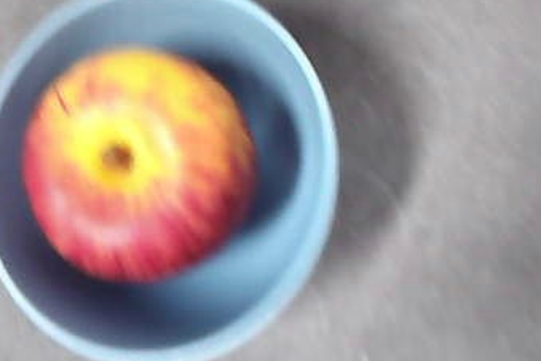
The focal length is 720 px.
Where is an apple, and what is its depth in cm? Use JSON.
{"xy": [138, 144], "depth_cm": 21.9}
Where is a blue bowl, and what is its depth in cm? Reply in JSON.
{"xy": [173, 323], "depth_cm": 25.0}
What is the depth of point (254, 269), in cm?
26.6
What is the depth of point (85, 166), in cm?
22.3
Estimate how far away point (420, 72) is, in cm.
26.2
